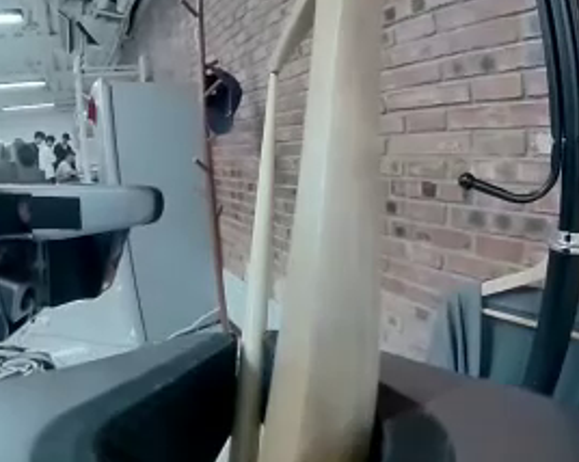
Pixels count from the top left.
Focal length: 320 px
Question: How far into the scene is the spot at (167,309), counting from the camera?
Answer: 182.1 cm.

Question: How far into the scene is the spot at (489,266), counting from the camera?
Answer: 73.3 cm.

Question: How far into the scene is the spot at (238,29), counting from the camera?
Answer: 132.0 cm.

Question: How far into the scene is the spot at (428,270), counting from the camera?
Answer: 87.9 cm.

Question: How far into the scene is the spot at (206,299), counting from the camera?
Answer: 195.5 cm.

